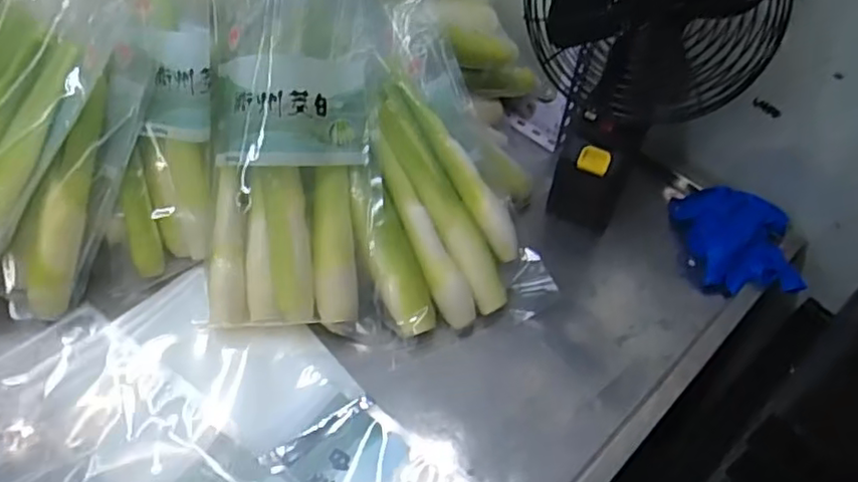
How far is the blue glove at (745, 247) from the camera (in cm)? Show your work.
Endpoints: (668, 219), (789, 219)
Actual span ≈ 13.4 cm
Span in pixels = 789 - 668 = 121 px
Focal length ≈ 650 px
Depth = focal length × actual span / span in pixels = 650 × 13.4 / 121 = 72.0 cm
